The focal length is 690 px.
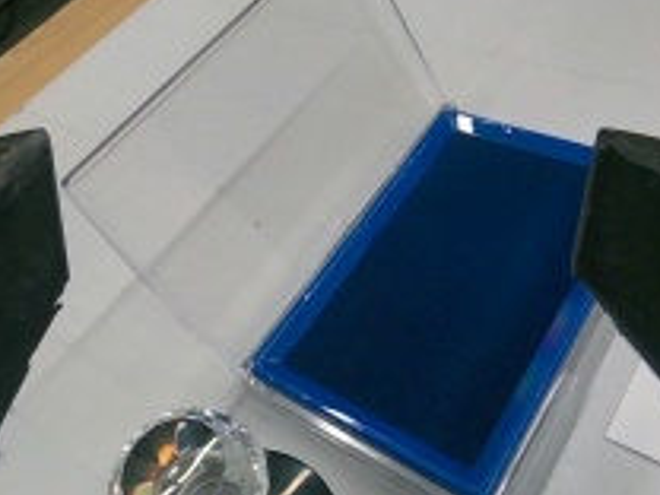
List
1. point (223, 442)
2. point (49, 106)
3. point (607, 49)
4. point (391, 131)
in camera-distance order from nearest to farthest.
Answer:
point (223, 442)
point (391, 131)
point (607, 49)
point (49, 106)

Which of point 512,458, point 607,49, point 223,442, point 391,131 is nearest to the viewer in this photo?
point 223,442

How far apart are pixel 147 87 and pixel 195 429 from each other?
0.256 metres

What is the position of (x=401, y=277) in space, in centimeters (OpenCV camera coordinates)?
(2.3, 1.0, 23.2)

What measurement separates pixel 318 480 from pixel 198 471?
0.053 m

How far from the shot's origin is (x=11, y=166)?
3.43 inches

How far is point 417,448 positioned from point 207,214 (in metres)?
0.095

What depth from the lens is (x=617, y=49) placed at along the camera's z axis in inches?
11.89

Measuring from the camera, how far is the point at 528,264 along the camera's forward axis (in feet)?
0.741

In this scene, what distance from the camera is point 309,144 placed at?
0.248 m

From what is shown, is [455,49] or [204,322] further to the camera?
[455,49]

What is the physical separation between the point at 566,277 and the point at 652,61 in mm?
129

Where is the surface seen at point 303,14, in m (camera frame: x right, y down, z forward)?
(-0.009, -0.079, 0.229)

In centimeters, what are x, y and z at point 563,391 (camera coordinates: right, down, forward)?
(6.8, 4.2, 20.8)

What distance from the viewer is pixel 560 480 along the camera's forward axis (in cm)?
19.7

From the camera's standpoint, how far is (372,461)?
0.210m

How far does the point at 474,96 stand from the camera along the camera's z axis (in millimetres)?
302

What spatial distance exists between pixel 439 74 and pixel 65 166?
18.6 cm

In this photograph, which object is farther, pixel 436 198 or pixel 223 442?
pixel 436 198

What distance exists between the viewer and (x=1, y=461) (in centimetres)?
23.4

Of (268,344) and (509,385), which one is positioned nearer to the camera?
(509,385)

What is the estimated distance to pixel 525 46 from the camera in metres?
0.316

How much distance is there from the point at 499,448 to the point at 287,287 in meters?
0.096
